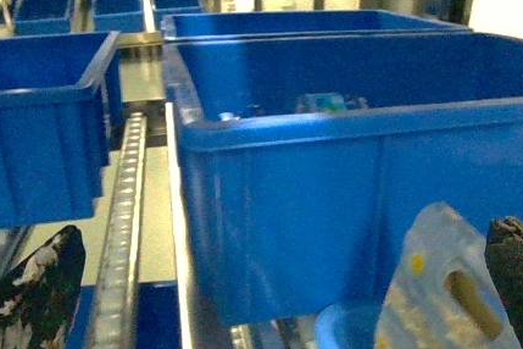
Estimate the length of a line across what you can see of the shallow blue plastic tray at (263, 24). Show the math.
True size ≈ 46.5 cm
Edge pixels: (161, 28), (423, 18)
Size in the image = sqrt((423 - 161)^2 + (28 - 18)^2) = 262 px
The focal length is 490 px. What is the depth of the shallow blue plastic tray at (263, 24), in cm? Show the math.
Depth = focal length * true size / size in the image = 490 * 46.5 / 262 = 87.0 cm
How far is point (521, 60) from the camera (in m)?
0.66
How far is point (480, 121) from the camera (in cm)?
34.8
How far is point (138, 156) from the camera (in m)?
0.81
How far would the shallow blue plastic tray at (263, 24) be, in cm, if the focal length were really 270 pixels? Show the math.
Depth = focal length * true size / size in the image = 270 * 46.5 / 262 = 47.9 cm
